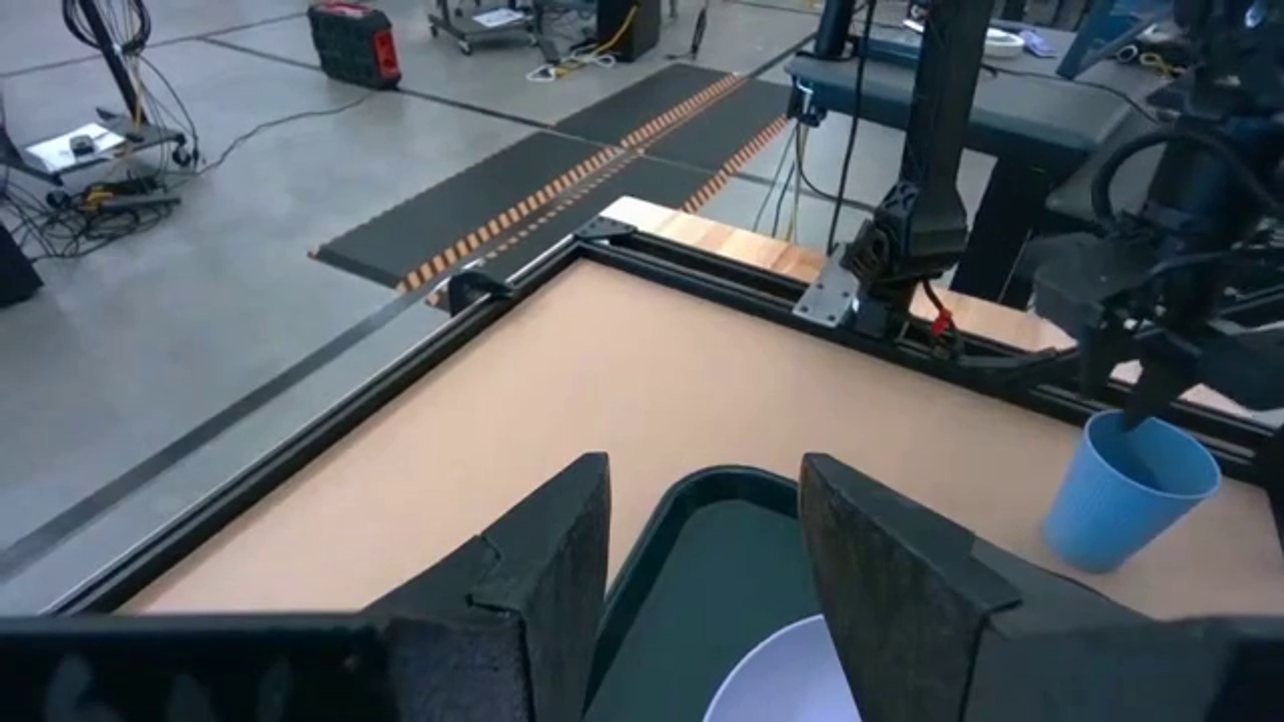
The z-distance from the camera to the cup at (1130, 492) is 19.3 in.
